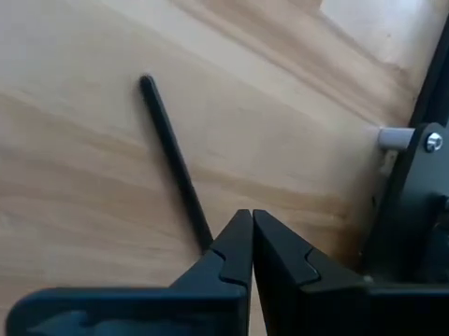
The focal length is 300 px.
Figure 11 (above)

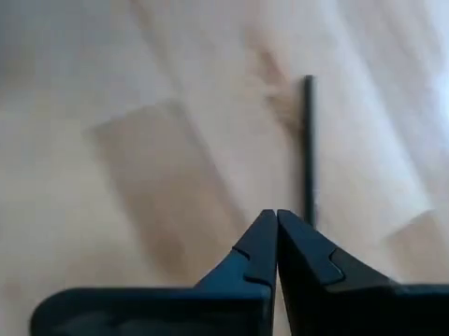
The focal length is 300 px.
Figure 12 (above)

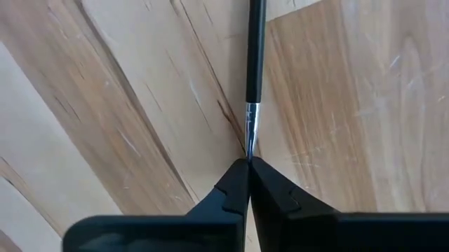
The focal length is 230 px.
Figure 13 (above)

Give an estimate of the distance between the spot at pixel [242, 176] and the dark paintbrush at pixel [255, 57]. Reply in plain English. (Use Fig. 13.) Between the spot at pixel [242, 176] and the dark paintbrush at pixel [255, 57], the distance is 4.2 centimeters.
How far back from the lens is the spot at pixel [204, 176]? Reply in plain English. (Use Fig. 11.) The image puts the spot at pixel [204, 176] at a depth of 12.6 centimeters.
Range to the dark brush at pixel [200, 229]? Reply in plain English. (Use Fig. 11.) The z-distance from the camera to the dark brush at pixel [200, 229] is 12.6 centimeters.
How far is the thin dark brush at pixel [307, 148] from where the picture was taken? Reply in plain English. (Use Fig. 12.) The depth of the thin dark brush at pixel [307, 148] is 14.3 centimeters.
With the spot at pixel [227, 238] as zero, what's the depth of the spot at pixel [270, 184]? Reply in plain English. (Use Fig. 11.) Compared with the spot at pixel [227, 238], the spot at pixel [270, 184] is farther from the lens by 6.4 centimeters.
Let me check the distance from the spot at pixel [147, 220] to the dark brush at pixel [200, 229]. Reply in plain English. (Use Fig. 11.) The real-world distance between the spot at pixel [147, 220] and the dark brush at pixel [200, 229] is approximately 2.3 centimeters.
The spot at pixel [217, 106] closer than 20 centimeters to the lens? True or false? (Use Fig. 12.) True
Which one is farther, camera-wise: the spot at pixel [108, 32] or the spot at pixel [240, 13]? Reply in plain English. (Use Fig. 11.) Between the spot at pixel [108, 32] and the spot at pixel [240, 13], the greater distance from the camera belongs to the spot at pixel [240, 13].
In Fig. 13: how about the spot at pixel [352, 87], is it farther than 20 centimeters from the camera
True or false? False
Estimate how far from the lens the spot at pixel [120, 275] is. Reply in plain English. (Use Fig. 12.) The spot at pixel [120, 275] sits 12.4 centimeters from the camera.
